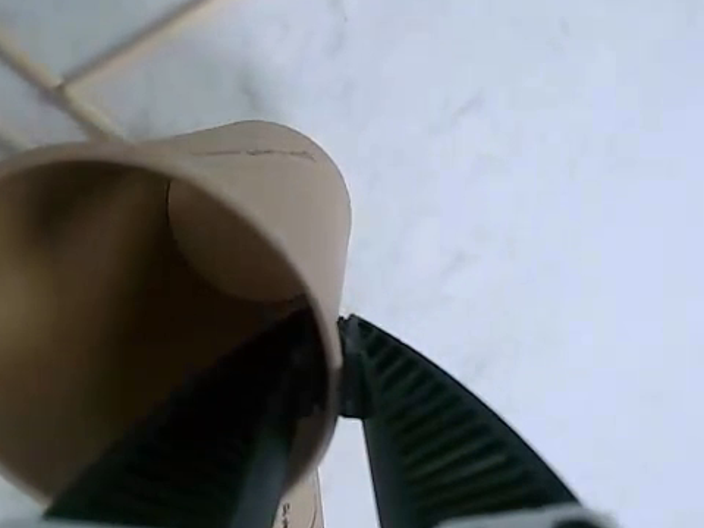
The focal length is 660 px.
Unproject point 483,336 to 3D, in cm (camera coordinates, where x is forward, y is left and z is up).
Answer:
(24.7, -4.9, -2.7)

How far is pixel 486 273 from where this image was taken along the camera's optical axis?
244 mm

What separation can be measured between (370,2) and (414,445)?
0.169 meters

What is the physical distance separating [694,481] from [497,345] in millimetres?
120

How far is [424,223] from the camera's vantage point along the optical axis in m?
0.235

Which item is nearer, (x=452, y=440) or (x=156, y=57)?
(x=452, y=440)

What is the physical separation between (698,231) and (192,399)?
24.3 cm

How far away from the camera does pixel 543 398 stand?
257 millimetres

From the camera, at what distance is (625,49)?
0.839 ft

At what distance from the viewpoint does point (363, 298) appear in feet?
0.753

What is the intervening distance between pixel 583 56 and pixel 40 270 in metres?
0.204

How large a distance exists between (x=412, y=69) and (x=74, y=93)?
10.9 centimetres

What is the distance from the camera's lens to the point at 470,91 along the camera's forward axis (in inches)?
9.29

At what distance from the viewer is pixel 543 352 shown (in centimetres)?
25.6

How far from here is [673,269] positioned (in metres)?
0.273

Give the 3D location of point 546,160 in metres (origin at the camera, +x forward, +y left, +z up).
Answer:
(0.249, -0.074, 0.039)

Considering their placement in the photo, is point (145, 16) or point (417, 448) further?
point (145, 16)

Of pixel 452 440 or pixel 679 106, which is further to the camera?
pixel 679 106

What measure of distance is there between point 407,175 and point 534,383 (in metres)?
0.096

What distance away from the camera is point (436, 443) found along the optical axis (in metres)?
0.097

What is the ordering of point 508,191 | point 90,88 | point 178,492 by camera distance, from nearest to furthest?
1. point 178,492
2. point 90,88
3. point 508,191

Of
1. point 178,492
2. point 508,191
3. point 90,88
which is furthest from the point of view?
point 508,191

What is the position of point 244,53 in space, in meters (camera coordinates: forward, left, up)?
(0.210, 0.034, 0.067)
